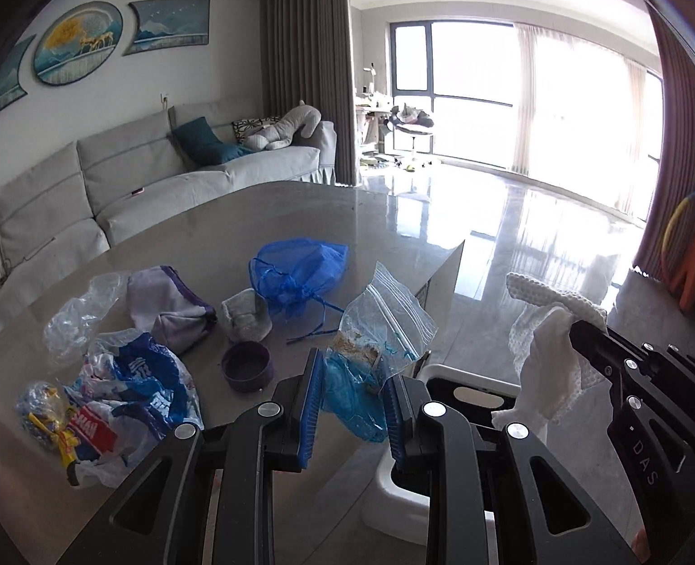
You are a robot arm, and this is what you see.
Find any table. Give the pixel, then the depth in cm. Format: JSON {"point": [203, 225], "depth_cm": 56.3}
How far does the surface at (x=532, y=272) lie from the point of view of this shot in cm? Format: JSON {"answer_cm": 117.1}
Does the surface at (x=376, y=385) or the surface at (x=154, y=351) sit farther from the camera? Format: JSON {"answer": "surface at (x=154, y=351)"}
